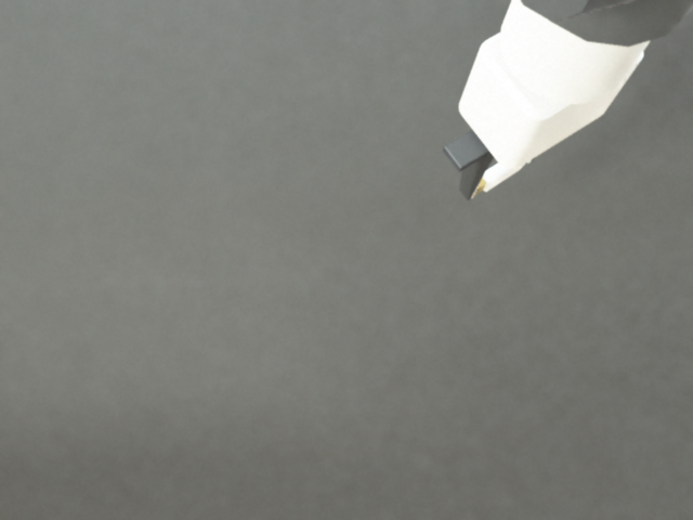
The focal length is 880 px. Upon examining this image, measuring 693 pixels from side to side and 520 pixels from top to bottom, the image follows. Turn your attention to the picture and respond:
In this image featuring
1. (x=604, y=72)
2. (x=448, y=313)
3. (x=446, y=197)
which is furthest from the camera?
(x=448, y=313)

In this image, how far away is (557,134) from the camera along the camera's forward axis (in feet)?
1.516

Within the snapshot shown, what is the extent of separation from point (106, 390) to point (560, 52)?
60.2 centimetres

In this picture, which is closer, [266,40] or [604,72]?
[604,72]

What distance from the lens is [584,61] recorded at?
1.256 feet

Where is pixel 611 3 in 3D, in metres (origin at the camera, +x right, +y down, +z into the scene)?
(0.088, -0.086, 0.294)

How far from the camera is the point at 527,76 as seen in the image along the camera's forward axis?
0.411 metres

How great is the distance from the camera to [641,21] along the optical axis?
1.124 feet

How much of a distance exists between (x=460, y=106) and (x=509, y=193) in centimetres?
19.8

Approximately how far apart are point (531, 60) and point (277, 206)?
1.089 ft

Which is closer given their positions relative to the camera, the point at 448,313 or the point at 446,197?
the point at 446,197

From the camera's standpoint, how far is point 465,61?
2.002 feet

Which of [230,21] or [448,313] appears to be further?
[448,313]

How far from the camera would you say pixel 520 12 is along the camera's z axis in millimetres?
392

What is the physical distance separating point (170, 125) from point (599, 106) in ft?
1.107

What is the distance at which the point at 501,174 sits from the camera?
56.3cm

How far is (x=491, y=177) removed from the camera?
561 millimetres

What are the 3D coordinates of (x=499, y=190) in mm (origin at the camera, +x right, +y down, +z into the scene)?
(115, -53, 664)

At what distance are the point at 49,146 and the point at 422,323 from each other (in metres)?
0.335

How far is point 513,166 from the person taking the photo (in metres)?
0.470

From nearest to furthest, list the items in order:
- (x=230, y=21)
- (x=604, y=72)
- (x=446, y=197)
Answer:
(x=604, y=72), (x=230, y=21), (x=446, y=197)

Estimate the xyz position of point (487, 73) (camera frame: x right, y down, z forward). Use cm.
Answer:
(6.9, -9.1, 43.1)

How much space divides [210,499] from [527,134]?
61.7 cm
